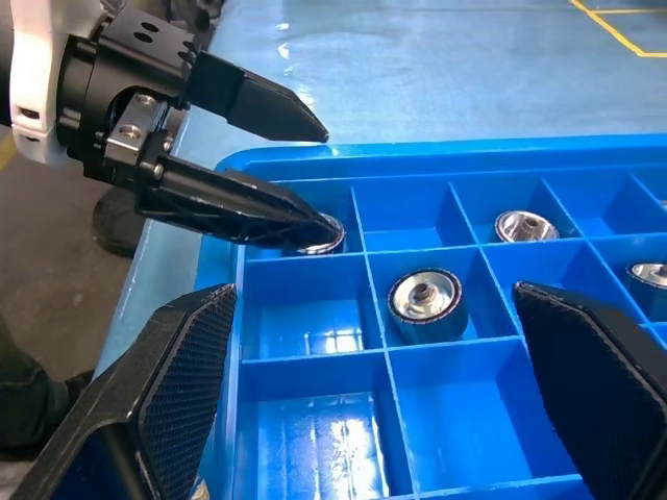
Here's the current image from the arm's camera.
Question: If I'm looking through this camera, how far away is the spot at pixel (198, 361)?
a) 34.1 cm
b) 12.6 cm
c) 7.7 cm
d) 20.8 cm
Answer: c

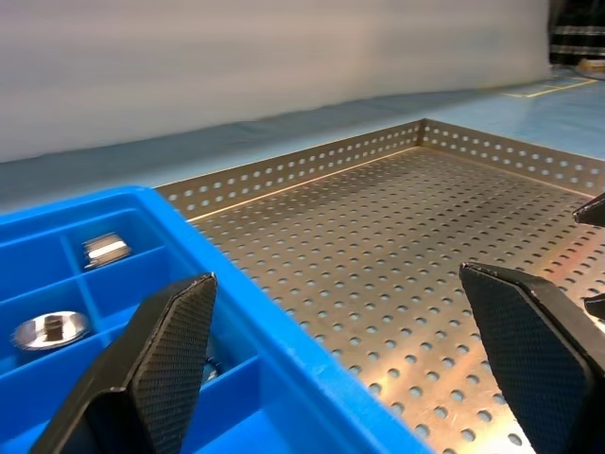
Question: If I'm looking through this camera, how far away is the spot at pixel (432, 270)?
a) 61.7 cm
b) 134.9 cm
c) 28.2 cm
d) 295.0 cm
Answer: c

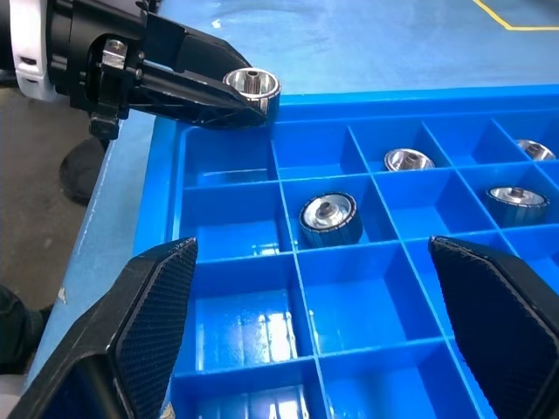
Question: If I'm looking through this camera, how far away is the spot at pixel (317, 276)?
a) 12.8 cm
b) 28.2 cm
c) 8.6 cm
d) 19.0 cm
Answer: d

